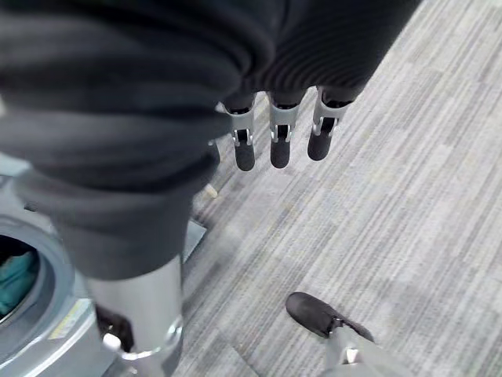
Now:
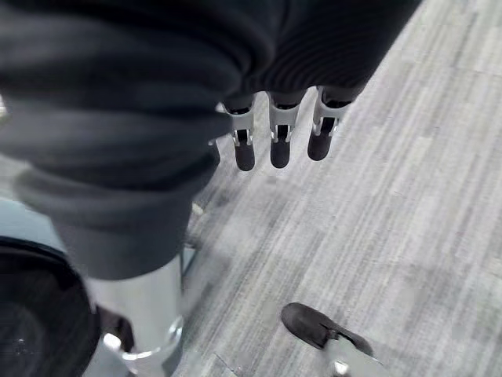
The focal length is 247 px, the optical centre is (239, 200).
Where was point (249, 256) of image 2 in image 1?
[259, 241]
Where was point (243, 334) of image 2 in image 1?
[247, 314]
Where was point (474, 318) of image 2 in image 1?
[475, 321]
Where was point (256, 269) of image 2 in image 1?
[265, 254]
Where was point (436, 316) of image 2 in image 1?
[439, 314]
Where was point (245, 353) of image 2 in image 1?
[248, 331]
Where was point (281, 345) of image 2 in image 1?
[283, 327]
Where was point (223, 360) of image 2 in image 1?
[225, 336]
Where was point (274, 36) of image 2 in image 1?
on the gripper
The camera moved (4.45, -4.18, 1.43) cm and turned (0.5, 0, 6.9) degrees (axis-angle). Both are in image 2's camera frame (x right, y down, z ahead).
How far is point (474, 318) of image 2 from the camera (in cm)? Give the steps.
Same point in image 1: (475, 321)
Lens distortion: small
Corrected for the turn = (475, 321) rotated by (-0.5, 0, -6.9) degrees = (489, 294)
Parallax in y = 294 − 318 = -24 px
Pixels from centre = 294 − 200 = 94 px
Depth = (focal length × move down − pixels from centre × move ahead) / parallax = (247 × (-4.18) − 94 × 1.43) / (-24) = (-1032.46 − 134.42) / (-24) = -1166.88 / (-24) = 48.6 cm
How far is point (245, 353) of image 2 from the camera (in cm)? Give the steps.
Same point in image 1: (248, 331)
Lens distortion: small
Corrected for the turn = (248, 331) rotated by (-0.5, 0, -6.9) degrees = (264, 332)
Parallax in y = 332 − 353 = -21 px
Pixels from centre = 332 − 200 = 132 px
Depth = (focal length × move down − pixels from centre × move ahead) / parallax = (247 × (-4.18) − 132 × 1.43) / (-21) = (-1032.46 − 188.76) / (-21) = -1221.22 / (-21) = 58.2 cm
